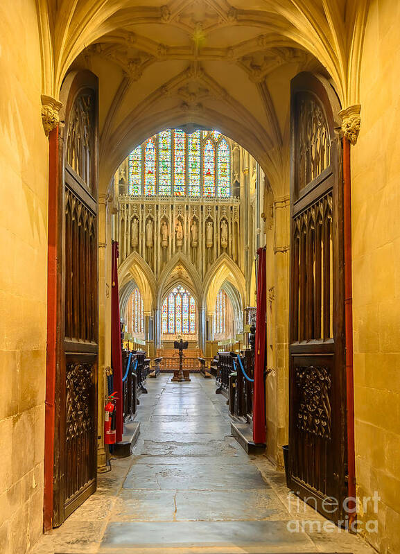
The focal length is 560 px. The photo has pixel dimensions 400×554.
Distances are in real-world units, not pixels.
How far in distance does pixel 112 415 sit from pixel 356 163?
383 centimetres

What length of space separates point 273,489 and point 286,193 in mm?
3173

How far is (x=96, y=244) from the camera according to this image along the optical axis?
17.3ft

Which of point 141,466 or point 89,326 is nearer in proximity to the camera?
point 89,326

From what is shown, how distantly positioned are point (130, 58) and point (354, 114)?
2.95m

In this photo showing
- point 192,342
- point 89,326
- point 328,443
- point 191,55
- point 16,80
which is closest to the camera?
point 16,80

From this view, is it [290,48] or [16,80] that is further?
[290,48]

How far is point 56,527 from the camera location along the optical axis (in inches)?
153

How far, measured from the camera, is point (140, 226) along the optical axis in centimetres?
2564

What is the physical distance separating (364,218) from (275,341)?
9.09 ft

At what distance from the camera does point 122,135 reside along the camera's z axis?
6742 mm

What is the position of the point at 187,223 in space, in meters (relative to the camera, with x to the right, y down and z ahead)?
(-0.58, -2.47, 25.72)

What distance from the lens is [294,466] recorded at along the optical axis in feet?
16.0

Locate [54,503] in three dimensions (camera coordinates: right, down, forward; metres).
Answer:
(-1.01, 1.57, 3.87)

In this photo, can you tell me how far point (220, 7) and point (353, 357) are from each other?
11.1ft

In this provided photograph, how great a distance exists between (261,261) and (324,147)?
2.51m

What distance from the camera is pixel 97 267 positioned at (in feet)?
17.6

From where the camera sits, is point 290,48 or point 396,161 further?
point 290,48

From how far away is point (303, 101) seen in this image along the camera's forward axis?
5211 mm

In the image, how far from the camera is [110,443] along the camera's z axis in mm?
5809

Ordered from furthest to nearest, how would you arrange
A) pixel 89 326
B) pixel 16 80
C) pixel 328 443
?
pixel 89 326
pixel 328 443
pixel 16 80

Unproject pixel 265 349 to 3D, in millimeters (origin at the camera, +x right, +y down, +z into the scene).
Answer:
(822, 908, 6938)

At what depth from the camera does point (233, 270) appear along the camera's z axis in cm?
2545
